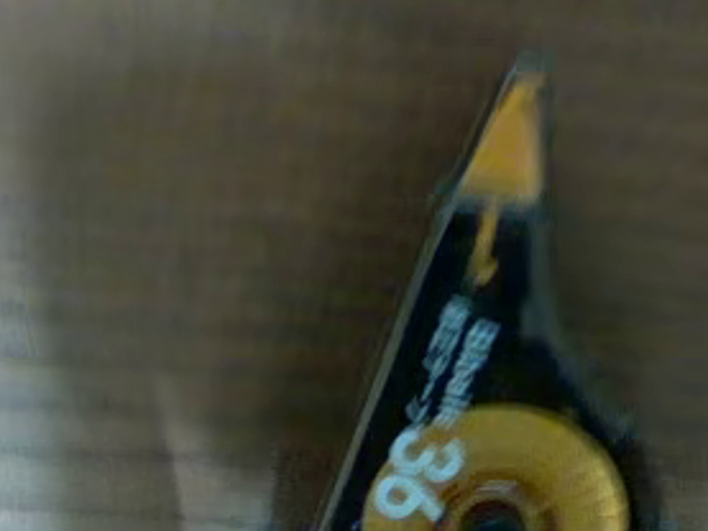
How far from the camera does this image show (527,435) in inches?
3.14

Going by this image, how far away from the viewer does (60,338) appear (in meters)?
0.100

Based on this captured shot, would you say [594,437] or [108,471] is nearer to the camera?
[594,437]

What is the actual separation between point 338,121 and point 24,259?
0.129ft

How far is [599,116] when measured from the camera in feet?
0.300

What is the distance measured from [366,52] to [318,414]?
0.042m

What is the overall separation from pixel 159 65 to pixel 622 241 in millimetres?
55

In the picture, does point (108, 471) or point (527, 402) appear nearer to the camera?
point (527, 402)

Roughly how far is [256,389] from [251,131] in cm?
3.0

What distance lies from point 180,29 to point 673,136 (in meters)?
0.055

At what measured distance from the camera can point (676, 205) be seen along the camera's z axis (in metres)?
0.093

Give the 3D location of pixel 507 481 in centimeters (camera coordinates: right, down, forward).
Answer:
(1.5, 2.1, 8.0)

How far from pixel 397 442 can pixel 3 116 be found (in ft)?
0.184

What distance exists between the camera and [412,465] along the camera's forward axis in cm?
8.1

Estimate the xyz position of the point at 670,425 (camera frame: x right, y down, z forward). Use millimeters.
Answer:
(39, 19, 97)

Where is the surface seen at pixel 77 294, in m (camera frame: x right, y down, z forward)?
(-0.031, 0.004, 0.099)

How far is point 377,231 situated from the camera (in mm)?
96

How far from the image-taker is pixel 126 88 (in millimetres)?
95

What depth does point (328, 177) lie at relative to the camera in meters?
0.095

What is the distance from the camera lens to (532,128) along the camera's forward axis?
85 mm
